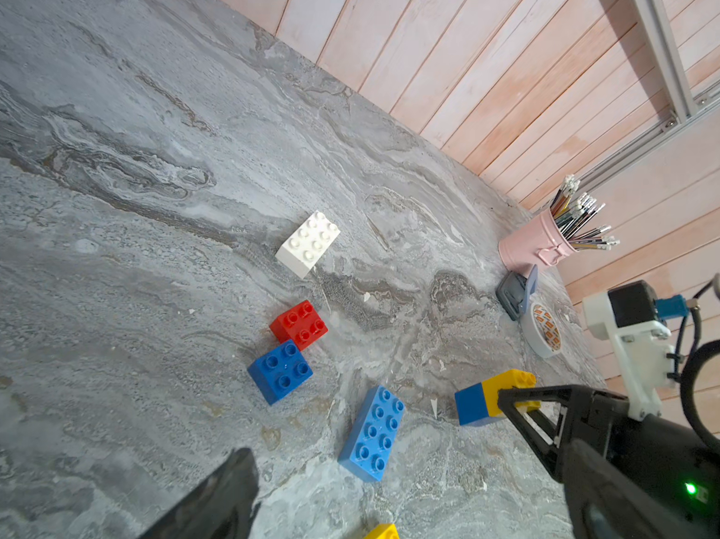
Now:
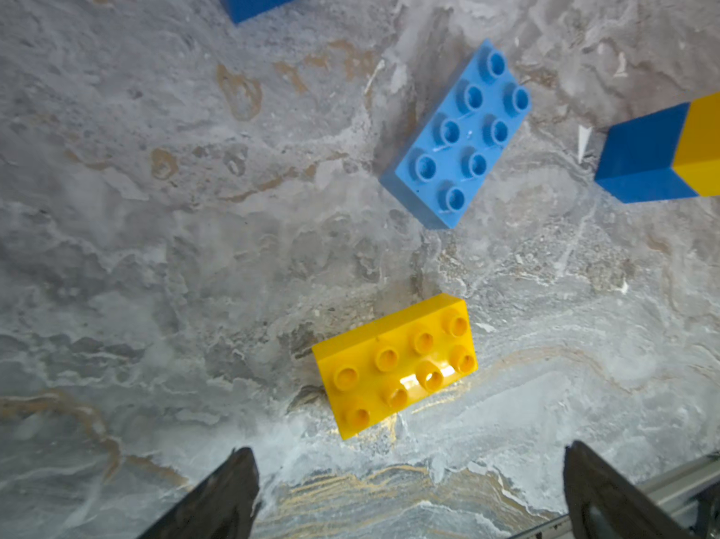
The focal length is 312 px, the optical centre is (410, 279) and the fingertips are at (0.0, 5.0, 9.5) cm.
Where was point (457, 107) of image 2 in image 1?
[373, 418]
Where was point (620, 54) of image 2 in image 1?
[439, 360]
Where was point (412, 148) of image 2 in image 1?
[356, 443]
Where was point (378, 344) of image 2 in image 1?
out of view
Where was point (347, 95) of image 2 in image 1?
[319, 421]
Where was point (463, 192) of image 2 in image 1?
[383, 459]
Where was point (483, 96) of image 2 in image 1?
[383, 410]
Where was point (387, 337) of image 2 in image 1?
out of view
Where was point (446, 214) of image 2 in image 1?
[376, 473]
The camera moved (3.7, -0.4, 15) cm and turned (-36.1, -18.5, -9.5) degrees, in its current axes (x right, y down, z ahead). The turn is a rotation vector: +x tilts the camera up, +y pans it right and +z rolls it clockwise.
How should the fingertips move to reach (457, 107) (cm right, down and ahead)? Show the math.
In image 1: (373, 418)
Lens distortion: small, but non-square pixels can throw off triangulation
Depth by eye ≈ 11.9 cm
Right of the camera ≈ 1.8 cm
Down from the camera ≈ -6.2 cm
Offset = (right, down, depth) − fingertips = (1.8, -6.2, 11.9) − (0.0, 5.0, 9.5) = (1.8, -11.2, 2.4) cm
Would the fingertips close on that exact spot? no
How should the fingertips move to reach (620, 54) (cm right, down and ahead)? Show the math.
In image 1: (439, 360)
Lens distortion: small, but non-square pixels can throw off triangulation
Depth by eye ≈ 17.6 cm
Right of the camera ≈ 11.9 cm
Down from the camera ≈ -12.0 cm
Offset = (right, down, depth) − fingertips = (11.9, -12.0, 17.6) − (0.0, 5.0, 9.5) = (11.9, -17.0, 8.1) cm
Would the fingertips close on that exact spot? no
